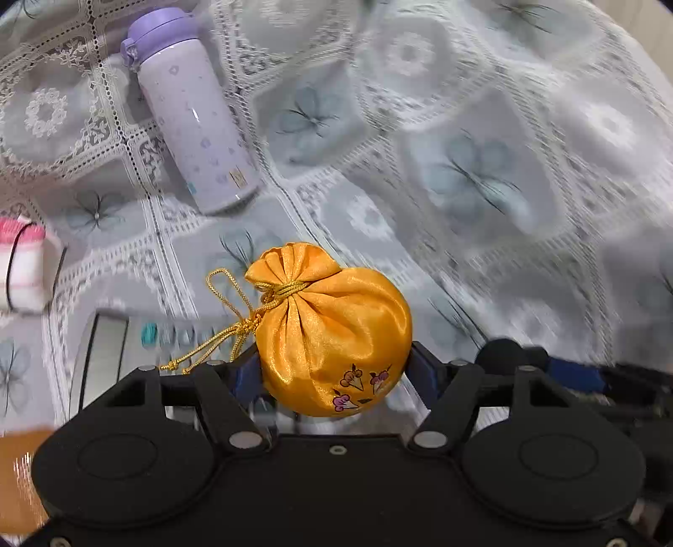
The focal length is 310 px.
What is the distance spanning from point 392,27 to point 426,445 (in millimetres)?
324

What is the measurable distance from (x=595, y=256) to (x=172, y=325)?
28.7 cm

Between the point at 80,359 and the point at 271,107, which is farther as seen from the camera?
the point at 271,107

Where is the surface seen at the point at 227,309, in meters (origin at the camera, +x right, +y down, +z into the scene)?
(-0.081, 0.025, 0.215)

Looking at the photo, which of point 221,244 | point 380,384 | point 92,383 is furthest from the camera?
point 221,244

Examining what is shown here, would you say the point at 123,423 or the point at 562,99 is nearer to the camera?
the point at 123,423

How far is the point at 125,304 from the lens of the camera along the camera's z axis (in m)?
0.199

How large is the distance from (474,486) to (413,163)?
9.10 inches

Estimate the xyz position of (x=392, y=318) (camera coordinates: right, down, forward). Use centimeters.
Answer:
(2.1, 1.7, 12.2)

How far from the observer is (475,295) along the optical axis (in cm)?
25.0

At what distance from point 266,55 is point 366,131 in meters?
0.117

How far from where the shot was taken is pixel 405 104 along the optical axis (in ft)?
0.763

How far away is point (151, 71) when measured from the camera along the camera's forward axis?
0.171 metres

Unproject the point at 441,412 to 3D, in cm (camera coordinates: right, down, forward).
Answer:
(2.5, 3.4, 7.0)

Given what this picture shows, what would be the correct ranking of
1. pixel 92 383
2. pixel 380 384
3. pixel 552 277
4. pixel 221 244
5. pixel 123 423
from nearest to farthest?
pixel 123 423, pixel 380 384, pixel 92 383, pixel 552 277, pixel 221 244

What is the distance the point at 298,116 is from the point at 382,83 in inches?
3.73

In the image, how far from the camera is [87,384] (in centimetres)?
14.3

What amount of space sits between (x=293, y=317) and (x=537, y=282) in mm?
186

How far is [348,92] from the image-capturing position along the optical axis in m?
0.262

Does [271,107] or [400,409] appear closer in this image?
[400,409]

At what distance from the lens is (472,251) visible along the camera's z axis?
0.771 feet

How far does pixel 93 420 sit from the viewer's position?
0.172ft

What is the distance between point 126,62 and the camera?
0.542 feet
